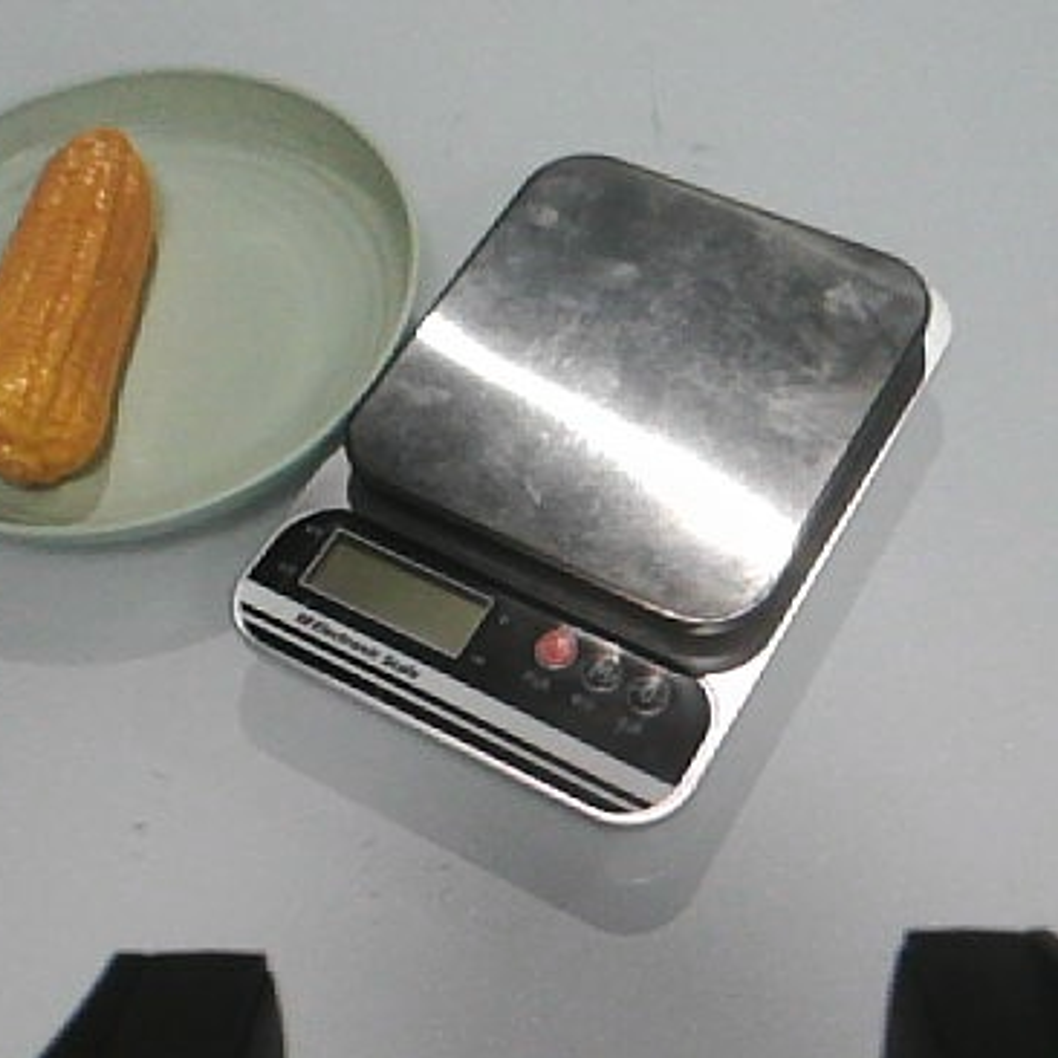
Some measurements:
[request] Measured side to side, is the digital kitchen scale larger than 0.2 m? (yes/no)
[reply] no
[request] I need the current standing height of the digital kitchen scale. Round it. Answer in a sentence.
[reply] It stands 0.04 m high.
